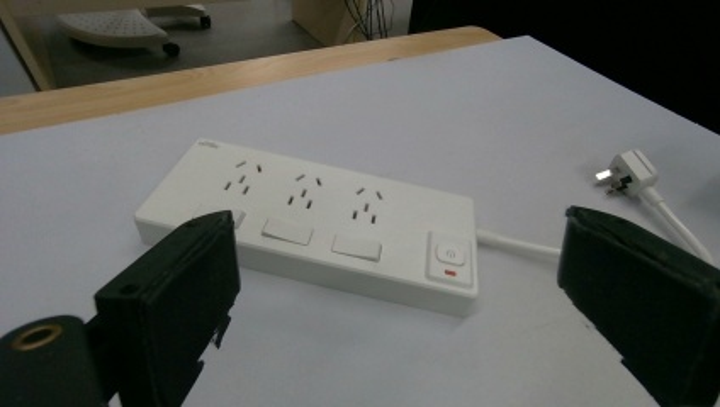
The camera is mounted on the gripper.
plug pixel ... [634, 170]
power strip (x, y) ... [323, 229]
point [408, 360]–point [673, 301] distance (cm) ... 16.4
